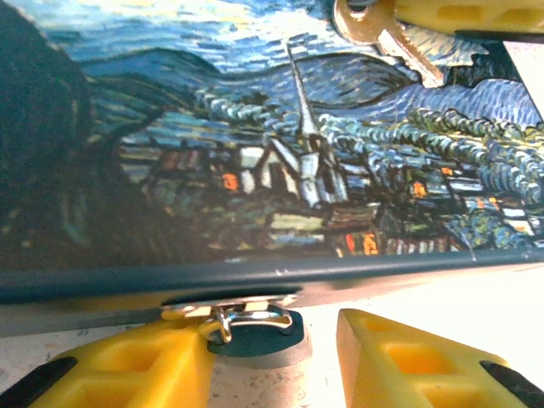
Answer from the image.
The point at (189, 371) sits 2.7 in from the camera.
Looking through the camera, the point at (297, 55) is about 2.7 in away.
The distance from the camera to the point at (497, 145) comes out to 3.1 in.
